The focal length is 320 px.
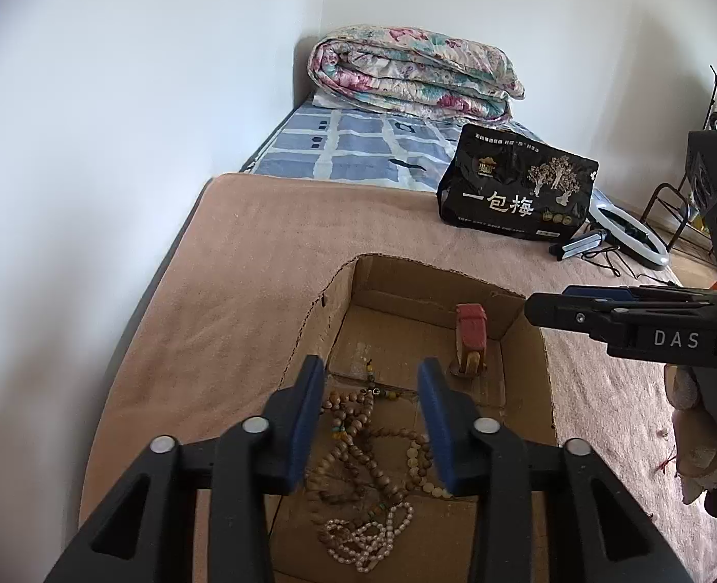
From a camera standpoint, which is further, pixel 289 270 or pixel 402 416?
pixel 289 270

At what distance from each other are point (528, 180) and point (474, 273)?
16.8 cm

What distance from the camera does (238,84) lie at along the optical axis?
1.463 feet

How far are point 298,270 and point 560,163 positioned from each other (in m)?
0.38

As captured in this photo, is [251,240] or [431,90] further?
[431,90]

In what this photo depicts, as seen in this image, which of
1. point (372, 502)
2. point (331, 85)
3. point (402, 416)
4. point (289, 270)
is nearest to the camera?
point (372, 502)

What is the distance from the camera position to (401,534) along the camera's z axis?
0.16m

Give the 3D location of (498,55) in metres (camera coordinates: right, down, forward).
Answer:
(0.464, -0.788, 0.765)

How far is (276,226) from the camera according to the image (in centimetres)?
38.6

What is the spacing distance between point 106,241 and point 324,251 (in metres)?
0.24

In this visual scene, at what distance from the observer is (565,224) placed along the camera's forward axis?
411 millimetres

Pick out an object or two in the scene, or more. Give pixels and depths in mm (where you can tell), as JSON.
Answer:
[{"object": "folded floral quilt", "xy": [414, 74], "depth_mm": 844}, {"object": "open cardboard box", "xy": [538, 372], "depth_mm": 210}, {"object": "white pearl strand", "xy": [368, 536]}, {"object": "black snack bag", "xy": [517, 192], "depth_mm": 392}, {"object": "red-strapped watch", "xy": [471, 341], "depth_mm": 238}, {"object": "brown wooden bead strand", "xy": [363, 444]}]

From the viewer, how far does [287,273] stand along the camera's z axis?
33.1 centimetres

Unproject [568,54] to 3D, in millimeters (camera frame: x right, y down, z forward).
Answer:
(1075, -1224, 1010)

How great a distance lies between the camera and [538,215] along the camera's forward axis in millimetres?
406

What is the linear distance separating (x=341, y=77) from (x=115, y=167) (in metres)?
0.85

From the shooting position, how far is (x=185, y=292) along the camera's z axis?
29.4 cm

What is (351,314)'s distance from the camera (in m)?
0.29
